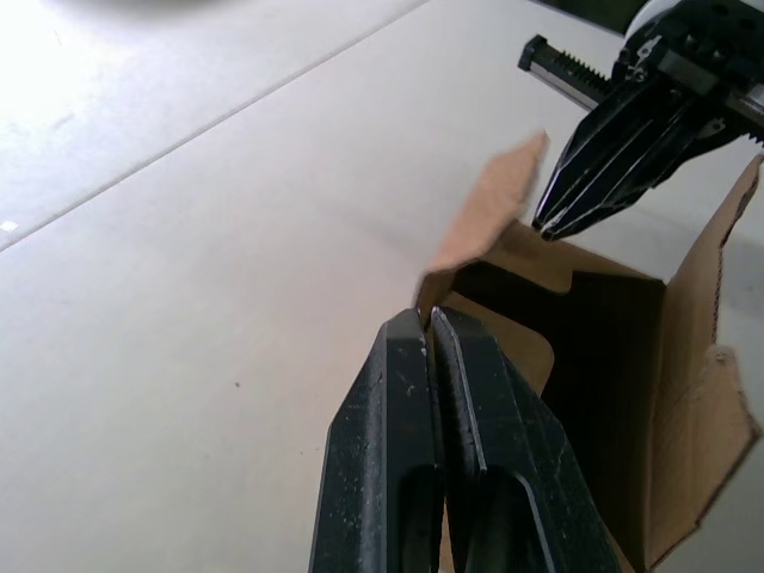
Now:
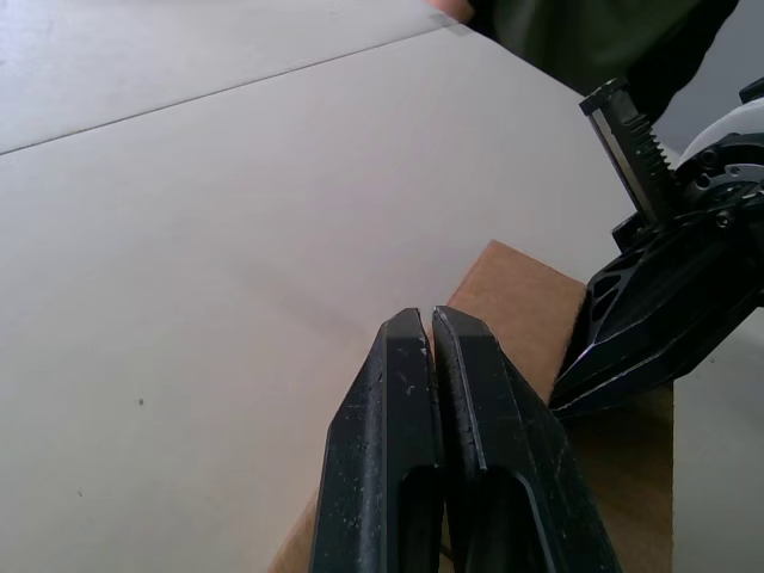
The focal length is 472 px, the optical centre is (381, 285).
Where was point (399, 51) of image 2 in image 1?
[410, 22]
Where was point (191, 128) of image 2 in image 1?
[235, 142]
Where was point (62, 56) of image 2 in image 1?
[116, 98]
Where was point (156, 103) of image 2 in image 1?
[201, 124]
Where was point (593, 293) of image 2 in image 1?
moved
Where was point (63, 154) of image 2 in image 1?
[137, 187]
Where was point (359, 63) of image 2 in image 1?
[374, 44]
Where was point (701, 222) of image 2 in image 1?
moved
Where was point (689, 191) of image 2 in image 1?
moved
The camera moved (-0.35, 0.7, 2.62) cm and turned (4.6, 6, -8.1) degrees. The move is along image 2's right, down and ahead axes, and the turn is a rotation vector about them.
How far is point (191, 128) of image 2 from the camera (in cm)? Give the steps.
In image 1: (235, 142)
Lens distortion: small
Corrected for the turn = (235, 142) rotated by (-4.6, -6, 8.1) degrees = (203, 155)
Disparity in y = 155 - 128 = 27 px
Pixels from centre = 155 - 285 = -130 px
Depth = (focal length * move down - pixels from centre * move ahead) / disparity = (472 * 0.7 - (-130) * 2.62) / 27 = (330.4 - (-340.6)) / 27 = 671 / 27 = 24.9 cm
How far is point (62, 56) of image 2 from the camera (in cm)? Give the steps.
In image 1: (116, 98)
Lens distortion: small
Corrected for the turn = (116, 98) rotated by (-4.6, -6, 8.1) degrees = (85, 91)
Disparity in y = 91 - 56 = 35 px
Pixels from centre = 91 - 285 = -194 px
Depth = (focal length * move down - pixels from centre * move ahead) / disparity = (472 * 0.7 - (-194) * 2.62) / 35 = (330.4 - (-508.28)) / 35 = 838.68 / 35 = 24.0 cm
